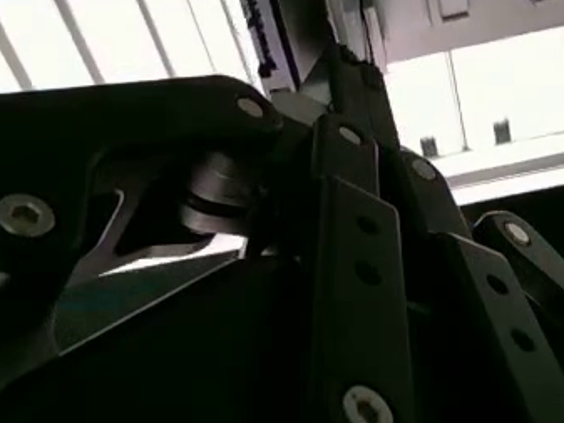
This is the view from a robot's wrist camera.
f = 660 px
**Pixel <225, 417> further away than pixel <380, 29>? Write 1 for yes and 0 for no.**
0

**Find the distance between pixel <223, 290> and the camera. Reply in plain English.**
I'd estimate 3.3 in.

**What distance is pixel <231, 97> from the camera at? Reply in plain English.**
It's about 4.6 in away.

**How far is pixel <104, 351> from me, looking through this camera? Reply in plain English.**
Roughly 2.8 in.

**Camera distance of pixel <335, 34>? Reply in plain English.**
Roughly 6.4 in.

